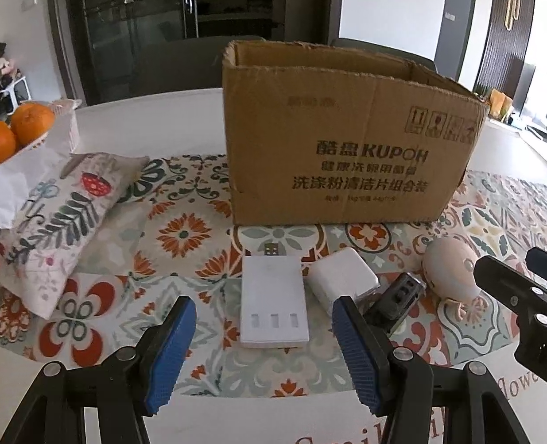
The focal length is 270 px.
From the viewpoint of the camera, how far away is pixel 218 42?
54.1cm

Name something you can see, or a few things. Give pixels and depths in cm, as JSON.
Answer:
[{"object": "open cardboard box", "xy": [347, 153], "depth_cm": 20.1}, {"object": "white adapter block", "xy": [343, 279], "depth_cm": 19.4}, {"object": "patterned tissue pouch", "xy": [55, 219], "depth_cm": 18.9}, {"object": "flat white USB charger", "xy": [274, 303], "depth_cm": 19.1}, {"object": "pink round gadget", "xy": [451, 270], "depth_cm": 19.7}]

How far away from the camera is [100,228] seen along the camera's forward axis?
0.25 meters

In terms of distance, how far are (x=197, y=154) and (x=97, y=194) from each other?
0.504 ft

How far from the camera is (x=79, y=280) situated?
8.17 inches

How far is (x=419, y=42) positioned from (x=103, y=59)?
70.28 inches

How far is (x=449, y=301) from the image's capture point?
0.636 ft

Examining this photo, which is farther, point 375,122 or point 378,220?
point 378,220

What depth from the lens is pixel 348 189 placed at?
229mm

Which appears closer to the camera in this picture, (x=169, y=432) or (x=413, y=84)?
(x=169, y=432)

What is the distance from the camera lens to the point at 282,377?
0.549 ft

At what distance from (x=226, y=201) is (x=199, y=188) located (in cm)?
4.1

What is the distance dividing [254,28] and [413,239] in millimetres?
3142

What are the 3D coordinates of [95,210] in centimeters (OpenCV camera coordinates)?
(-17.7, -1.3, 23.0)

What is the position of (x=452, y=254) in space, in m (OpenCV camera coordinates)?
(0.161, 0.027, 0.206)

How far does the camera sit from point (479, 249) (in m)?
0.25

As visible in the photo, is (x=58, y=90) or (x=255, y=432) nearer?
(x=255, y=432)

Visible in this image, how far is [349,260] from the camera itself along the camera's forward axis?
20.5 centimetres
